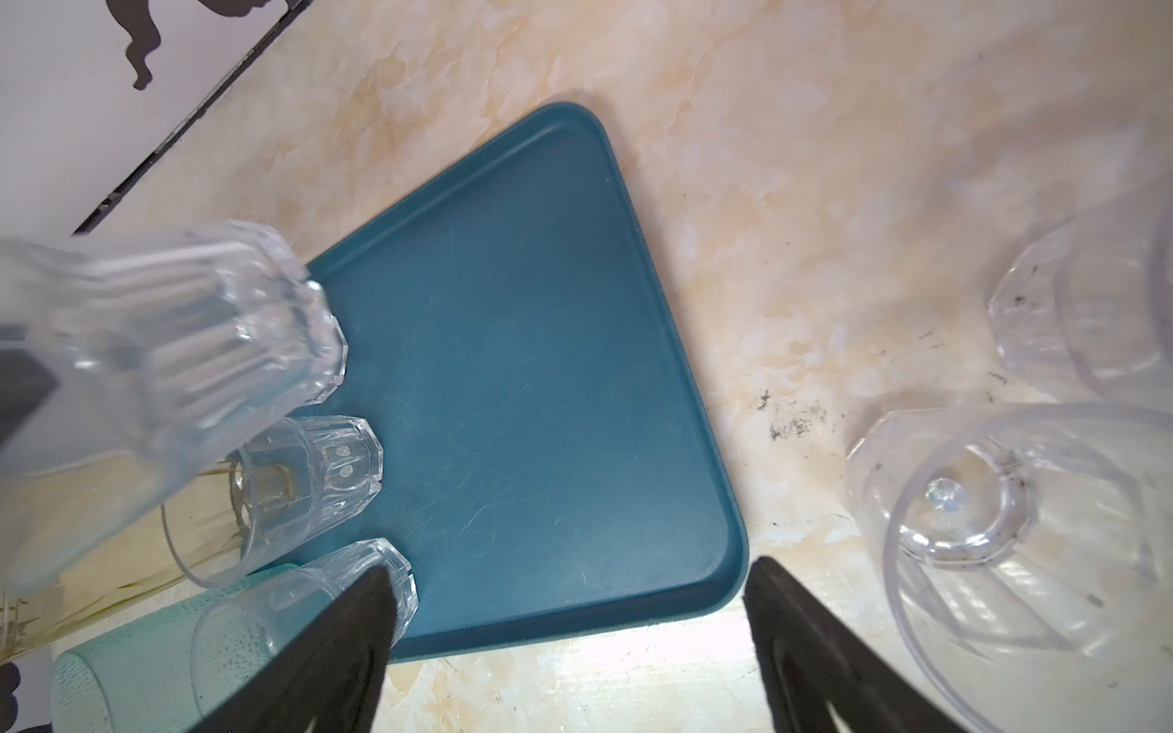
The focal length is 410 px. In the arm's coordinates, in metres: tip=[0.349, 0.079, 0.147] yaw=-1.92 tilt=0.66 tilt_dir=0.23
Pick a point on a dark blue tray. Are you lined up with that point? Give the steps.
Dark blue tray: pixel (556, 507)
Where the gripper would land, going straight down: (674, 475)
Error right in the image ≈ -0.070 m
Error up in the image ≈ -0.023 m
Image right, in the arm's axes = (cos(yaw), sin(yaw)) = (cos(-1.92), sin(-1.92)) = (-0.342, -0.940)
Image up, in the arm's axes = (-sin(yaw), cos(yaw)) = (0.940, -0.342)
Move = error right × image right + error up × image up = -0.070 × (-0.342, -0.940) + (-0.023) × (0.940, -0.342) = (0.002, 0.074) m
New position = tip + move = (0.349, 0.079) + (0.002, 0.074) = (0.351, 0.153) m
Distance to move = √(0.002² + 0.074²) = 0.074 m
Lined up (within 0.02 m)? 0.074 ≥ 0.02, so no
